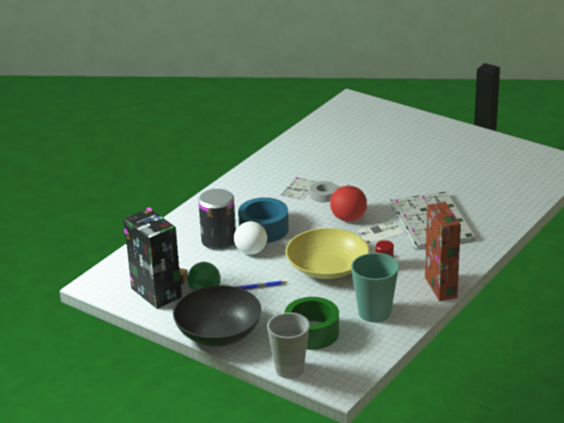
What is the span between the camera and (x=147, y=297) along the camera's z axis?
2.70 m

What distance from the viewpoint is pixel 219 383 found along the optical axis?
396.3 cm

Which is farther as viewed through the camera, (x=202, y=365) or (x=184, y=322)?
(x=202, y=365)

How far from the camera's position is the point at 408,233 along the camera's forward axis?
2873mm

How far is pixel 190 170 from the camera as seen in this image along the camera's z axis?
500.3 cm

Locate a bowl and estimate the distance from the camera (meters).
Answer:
(217, 315), 2.650 meters

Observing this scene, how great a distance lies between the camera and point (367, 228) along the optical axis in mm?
2904

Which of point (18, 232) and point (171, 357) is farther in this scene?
point (18, 232)

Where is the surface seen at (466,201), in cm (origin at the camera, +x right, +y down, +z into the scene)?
(39.9, -2.2, 298.6)

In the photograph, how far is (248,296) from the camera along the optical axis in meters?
2.63

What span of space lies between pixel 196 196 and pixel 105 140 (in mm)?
2239

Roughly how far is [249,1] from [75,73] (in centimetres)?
80.4

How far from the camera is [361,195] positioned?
9.519 feet

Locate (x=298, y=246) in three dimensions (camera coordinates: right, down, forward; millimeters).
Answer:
(33, 71, 2814)

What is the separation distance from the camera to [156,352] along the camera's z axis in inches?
161.34

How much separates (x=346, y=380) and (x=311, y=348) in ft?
0.36

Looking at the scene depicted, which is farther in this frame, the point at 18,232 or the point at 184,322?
the point at 18,232

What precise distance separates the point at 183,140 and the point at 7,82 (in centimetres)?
92.4
